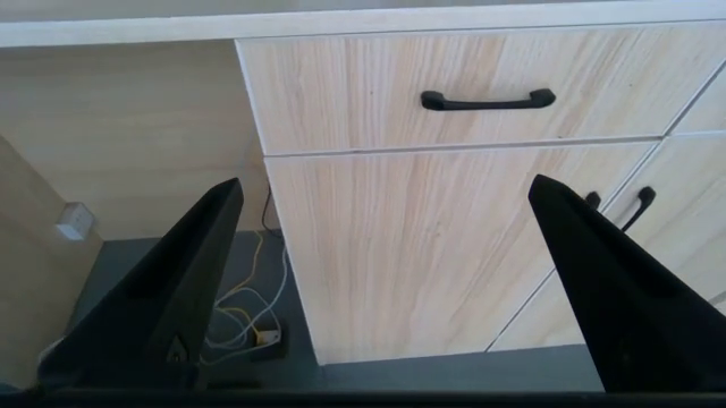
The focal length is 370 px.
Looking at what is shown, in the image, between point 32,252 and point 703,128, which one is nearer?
point 703,128

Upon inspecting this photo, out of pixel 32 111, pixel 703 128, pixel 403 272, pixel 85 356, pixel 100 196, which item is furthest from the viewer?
pixel 100 196

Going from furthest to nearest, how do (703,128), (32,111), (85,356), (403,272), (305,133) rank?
(32,111) → (403,272) → (703,128) → (305,133) → (85,356)

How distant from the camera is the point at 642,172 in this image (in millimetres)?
464

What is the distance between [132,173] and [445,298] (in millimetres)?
930

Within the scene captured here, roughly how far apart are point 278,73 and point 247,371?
99.5 cm

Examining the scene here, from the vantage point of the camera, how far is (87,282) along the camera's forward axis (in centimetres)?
122.0

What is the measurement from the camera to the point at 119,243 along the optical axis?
50.94 inches

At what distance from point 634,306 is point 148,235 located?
1.468 m

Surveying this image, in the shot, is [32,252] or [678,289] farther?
[32,252]

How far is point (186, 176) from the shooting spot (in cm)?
109.3

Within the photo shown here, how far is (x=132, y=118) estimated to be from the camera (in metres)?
0.924

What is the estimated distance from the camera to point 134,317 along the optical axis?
6.8 cm

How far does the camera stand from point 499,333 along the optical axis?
0.945m

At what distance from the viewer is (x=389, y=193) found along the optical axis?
1.431 ft

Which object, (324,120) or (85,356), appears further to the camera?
(324,120)

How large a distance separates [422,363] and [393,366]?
8.1cm

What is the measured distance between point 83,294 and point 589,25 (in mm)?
1467

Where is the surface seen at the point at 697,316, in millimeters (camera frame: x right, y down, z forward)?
(64, 21, 71)

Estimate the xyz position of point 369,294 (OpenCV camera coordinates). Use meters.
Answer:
(0.014, 0.156, 0.662)

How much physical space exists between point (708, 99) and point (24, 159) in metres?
1.398

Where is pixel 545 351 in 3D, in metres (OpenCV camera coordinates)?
(0.509, 0.406, 1.036)

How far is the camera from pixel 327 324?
0.773m
